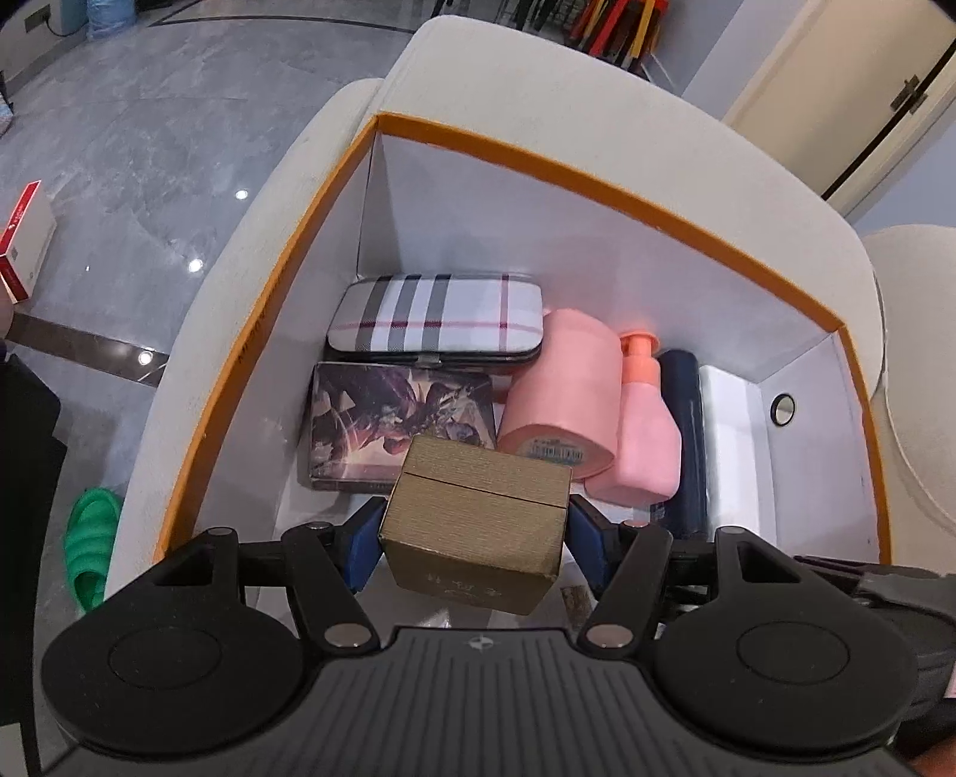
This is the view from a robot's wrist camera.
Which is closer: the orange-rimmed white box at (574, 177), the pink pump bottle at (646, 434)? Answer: The orange-rimmed white box.
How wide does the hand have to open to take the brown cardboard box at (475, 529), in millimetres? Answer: 52 mm.
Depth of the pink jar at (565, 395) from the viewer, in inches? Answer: 7.3 in.
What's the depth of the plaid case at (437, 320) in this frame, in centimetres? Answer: 19.2 cm.
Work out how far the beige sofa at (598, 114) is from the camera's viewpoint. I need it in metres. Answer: 0.289 m.
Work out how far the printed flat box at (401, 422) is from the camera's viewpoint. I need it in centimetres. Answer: 18.5 cm.
